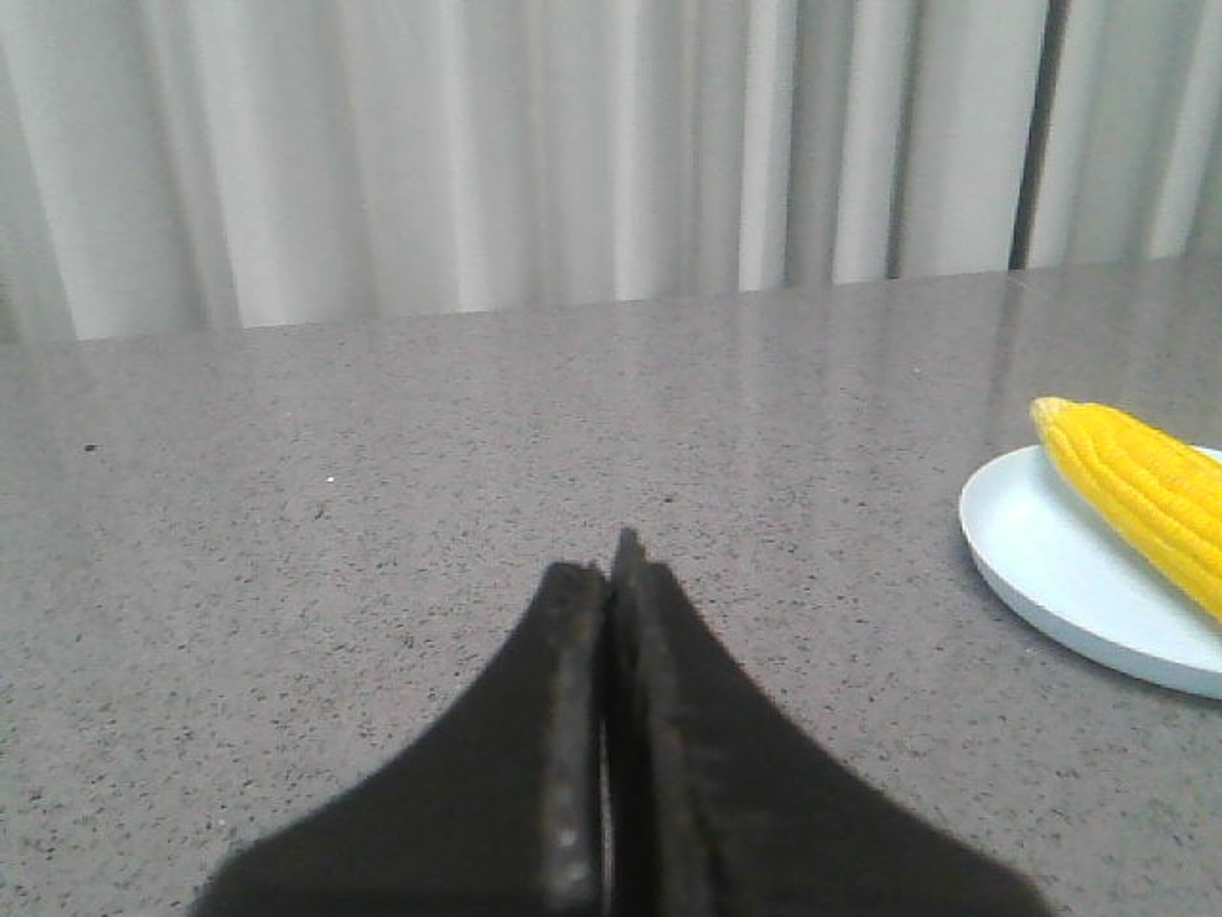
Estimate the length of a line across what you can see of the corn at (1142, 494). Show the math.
Real size ≈ 5.0 cm
Endpoints: (1113, 526), (1187, 446)
Size in the image = √((1187 − 1113)² + (526 − 446)²) = 109 px
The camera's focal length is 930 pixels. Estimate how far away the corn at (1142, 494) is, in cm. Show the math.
Depth = focal length × real size ÷ size in the image = 930 × 5.0 ÷ 109 = 42.7 cm
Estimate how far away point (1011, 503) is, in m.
0.452
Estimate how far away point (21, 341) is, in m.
0.770
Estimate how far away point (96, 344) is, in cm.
73.6
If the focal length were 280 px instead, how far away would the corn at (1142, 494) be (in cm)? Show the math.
Depth = focal length × real size ÷ size in the image = 280 × 5.0 ÷ 109 = 12.8 cm
